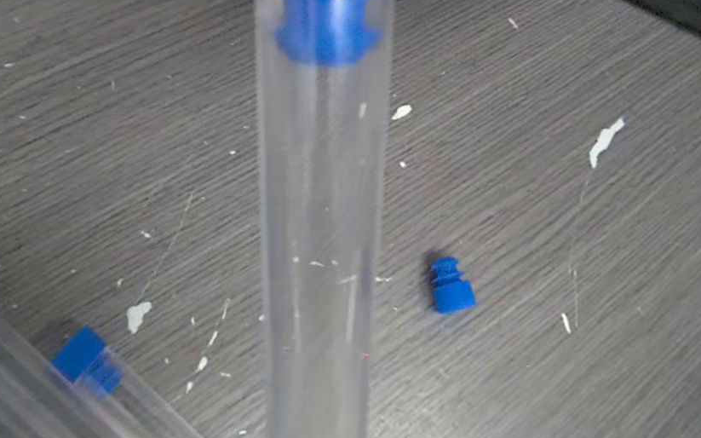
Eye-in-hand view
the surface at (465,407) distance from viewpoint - 9.6 in
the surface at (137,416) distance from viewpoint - 7.5 in
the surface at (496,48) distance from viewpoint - 11.4 in
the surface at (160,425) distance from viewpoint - 7.6 in
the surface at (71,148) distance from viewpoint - 7.9 in
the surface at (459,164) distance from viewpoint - 10.5 in
